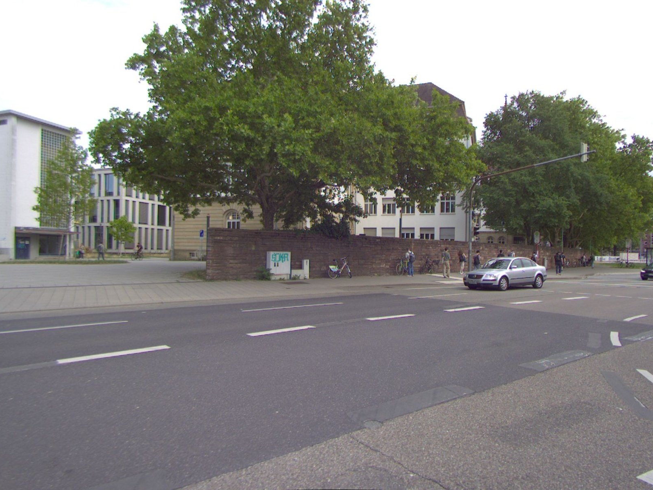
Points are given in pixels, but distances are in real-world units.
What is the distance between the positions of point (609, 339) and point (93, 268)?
20815 millimetres

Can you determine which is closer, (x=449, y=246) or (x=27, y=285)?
(x=27, y=285)

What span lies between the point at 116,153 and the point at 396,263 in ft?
54.5

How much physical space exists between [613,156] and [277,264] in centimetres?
4215

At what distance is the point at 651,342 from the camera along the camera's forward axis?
619cm

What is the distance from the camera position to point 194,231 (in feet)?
132

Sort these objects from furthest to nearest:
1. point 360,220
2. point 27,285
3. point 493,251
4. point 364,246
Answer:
point 360,220 > point 493,251 > point 364,246 > point 27,285

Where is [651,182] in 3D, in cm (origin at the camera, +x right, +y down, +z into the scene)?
(3381, -627, 4085)

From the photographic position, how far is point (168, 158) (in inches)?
836

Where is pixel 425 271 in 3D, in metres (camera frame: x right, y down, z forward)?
(6.17, 1.60, 24.90)

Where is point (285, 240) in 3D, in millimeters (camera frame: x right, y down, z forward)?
(-2056, -219, 20522)

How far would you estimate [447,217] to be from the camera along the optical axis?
4600cm

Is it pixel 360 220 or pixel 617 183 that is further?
pixel 360 220

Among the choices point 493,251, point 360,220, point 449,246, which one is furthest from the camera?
point 360,220

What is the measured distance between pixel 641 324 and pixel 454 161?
559 inches

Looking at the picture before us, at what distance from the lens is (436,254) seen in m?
28.1

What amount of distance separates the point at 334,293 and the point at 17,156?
39.2 m

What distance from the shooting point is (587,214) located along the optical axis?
50130 mm

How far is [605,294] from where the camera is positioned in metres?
13.2

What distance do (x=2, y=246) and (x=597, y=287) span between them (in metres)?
45.6

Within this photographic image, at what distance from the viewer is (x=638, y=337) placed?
21.4 feet

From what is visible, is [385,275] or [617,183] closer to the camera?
[385,275]

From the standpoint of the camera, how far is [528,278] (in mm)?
18106
